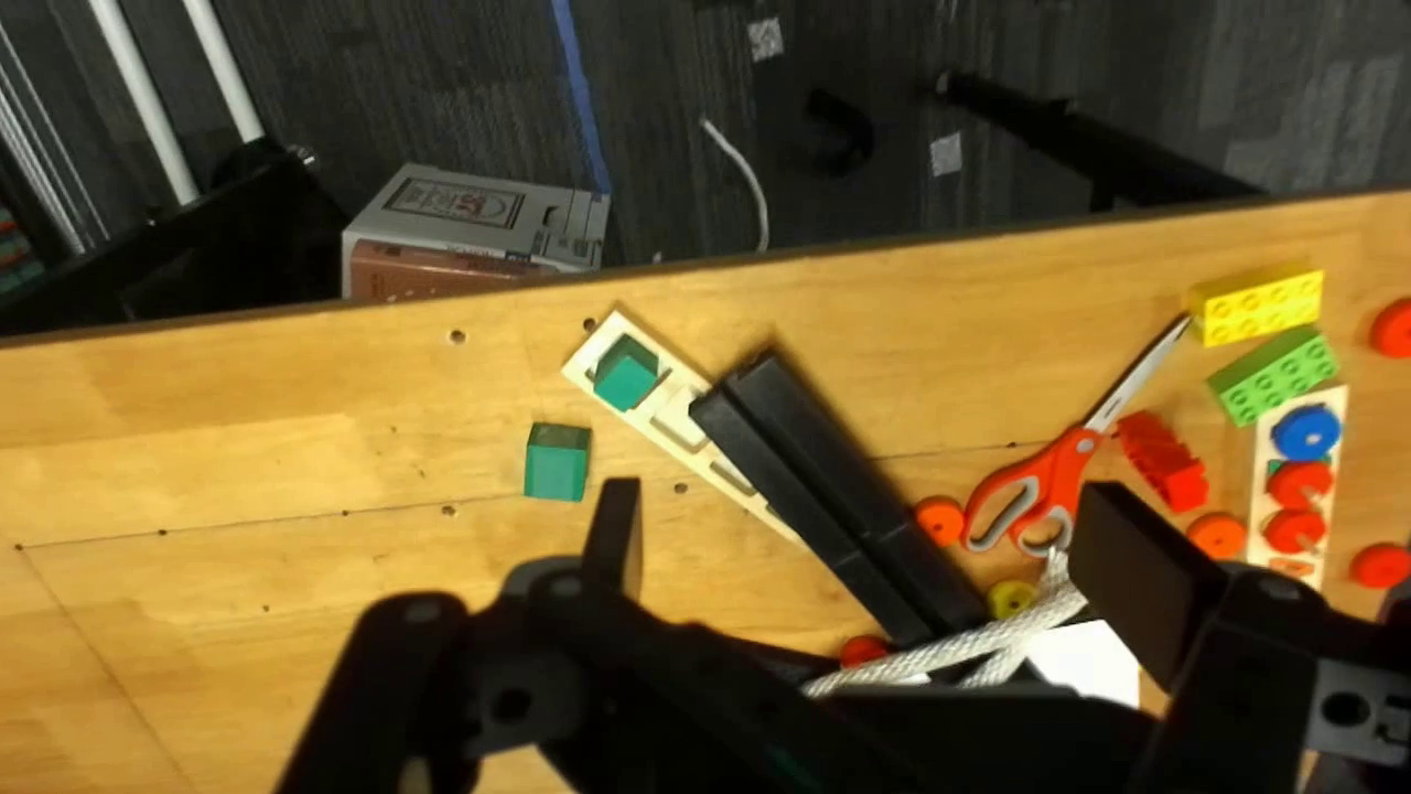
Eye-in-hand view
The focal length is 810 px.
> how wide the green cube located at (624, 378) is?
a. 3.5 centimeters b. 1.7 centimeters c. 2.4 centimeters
a.
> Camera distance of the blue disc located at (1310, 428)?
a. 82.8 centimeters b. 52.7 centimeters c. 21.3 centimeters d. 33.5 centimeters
b.
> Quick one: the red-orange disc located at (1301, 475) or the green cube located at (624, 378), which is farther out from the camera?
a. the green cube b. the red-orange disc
b.
